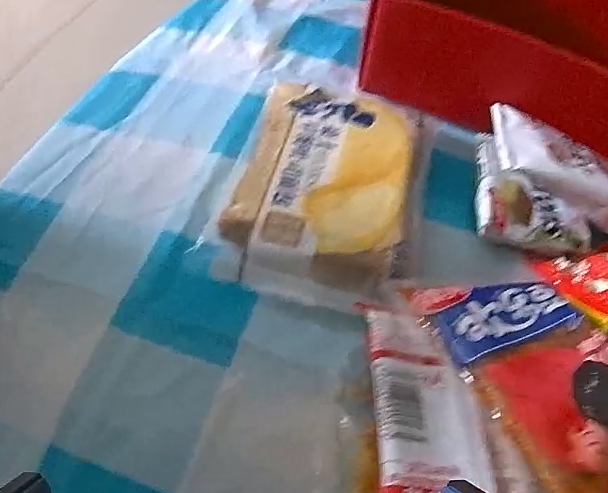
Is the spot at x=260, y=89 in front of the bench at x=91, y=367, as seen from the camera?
No.

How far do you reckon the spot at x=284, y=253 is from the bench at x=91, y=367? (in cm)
About 9.4cm.

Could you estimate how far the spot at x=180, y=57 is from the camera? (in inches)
About 14.4in.

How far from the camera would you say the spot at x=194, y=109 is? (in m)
About 0.332m.

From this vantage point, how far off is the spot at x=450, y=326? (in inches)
About 8.6in.

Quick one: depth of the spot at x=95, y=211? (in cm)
About 28.1cm.

